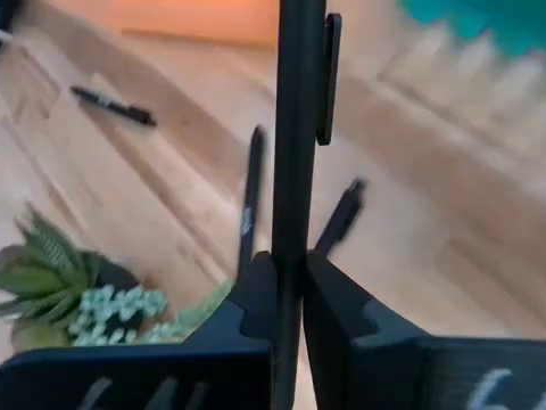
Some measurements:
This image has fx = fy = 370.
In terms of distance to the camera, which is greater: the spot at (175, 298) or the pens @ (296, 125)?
The spot at (175, 298).
